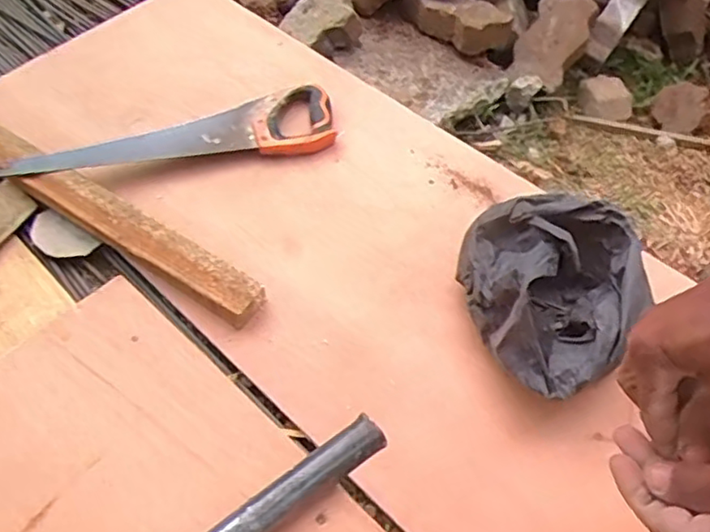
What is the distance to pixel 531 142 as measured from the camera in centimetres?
117.5

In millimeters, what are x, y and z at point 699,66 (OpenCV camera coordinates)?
(703, -407, 1312)

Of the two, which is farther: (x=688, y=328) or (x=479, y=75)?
(x=479, y=75)

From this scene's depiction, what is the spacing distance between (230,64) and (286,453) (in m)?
0.789

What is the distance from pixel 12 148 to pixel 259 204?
0.359 m

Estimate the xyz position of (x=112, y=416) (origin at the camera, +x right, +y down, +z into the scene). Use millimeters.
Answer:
(-175, 109, 461)

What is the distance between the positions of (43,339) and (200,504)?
18.5 cm

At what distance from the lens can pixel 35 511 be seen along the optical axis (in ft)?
1.389

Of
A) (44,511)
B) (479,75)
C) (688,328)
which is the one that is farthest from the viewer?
(479,75)

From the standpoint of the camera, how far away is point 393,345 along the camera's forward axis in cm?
82.0

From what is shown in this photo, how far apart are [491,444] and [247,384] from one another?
30.2 cm

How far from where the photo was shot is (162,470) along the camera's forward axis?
44.3 centimetres

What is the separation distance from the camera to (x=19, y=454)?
0.444m

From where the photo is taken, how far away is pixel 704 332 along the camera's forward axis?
1.048 feet

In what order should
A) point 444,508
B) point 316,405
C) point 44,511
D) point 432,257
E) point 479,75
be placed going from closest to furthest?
point 44,511 → point 444,508 → point 316,405 → point 432,257 → point 479,75

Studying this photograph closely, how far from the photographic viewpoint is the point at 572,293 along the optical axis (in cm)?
80.1

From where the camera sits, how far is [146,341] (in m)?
0.501

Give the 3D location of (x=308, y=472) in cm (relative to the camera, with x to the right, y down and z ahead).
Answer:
(-3.0, 13.4, 41.4)

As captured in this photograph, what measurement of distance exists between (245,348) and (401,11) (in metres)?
0.766

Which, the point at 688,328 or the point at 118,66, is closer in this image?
the point at 688,328

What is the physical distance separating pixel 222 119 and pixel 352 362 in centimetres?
42.8

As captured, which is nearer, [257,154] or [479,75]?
[257,154]

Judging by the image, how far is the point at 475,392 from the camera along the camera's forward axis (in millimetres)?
787
